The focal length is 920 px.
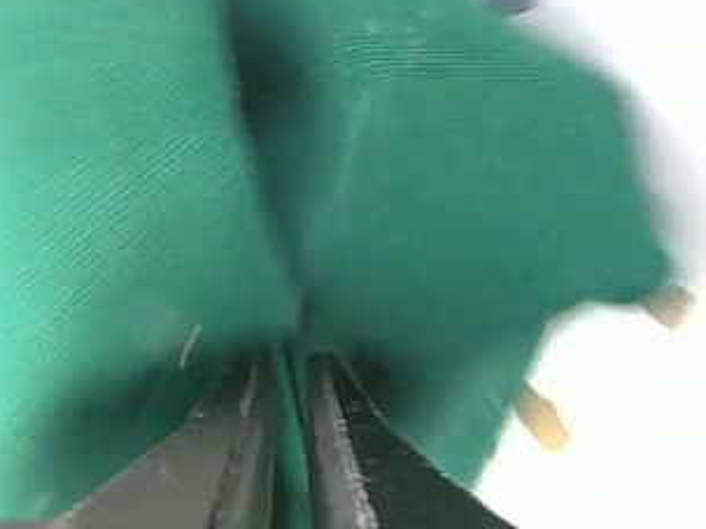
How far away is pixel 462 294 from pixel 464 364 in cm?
1.3

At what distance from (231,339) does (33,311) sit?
1.12 inches

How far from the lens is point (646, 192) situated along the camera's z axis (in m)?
0.144

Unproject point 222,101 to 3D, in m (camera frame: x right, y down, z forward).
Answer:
(-0.019, -0.023, 0.130)

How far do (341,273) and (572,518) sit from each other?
101 millimetres

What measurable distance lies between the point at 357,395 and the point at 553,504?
0.342 ft

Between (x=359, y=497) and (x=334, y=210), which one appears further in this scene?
(x=334, y=210)

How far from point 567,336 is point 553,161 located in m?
0.046

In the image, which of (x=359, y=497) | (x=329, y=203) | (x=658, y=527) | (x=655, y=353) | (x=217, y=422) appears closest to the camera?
(x=359, y=497)

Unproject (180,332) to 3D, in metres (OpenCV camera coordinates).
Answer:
(-0.025, 0.010, 0.130)

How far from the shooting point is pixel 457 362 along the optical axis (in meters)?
0.150

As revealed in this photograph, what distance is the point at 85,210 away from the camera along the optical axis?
12.4 cm

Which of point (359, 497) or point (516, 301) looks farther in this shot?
point (516, 301)

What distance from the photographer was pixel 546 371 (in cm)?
18.7

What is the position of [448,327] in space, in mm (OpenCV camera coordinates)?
(15, 10, 146)

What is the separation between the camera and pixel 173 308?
0.422 ft

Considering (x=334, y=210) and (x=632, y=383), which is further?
(x=632, y=383)

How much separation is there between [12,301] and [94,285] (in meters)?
0.012

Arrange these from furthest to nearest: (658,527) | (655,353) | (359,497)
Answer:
(658,527)
(655,353)
(359,497)

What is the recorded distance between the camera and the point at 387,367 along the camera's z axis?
14.5 cm

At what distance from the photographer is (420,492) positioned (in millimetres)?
89

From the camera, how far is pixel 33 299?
0.124m

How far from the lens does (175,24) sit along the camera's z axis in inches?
5.06
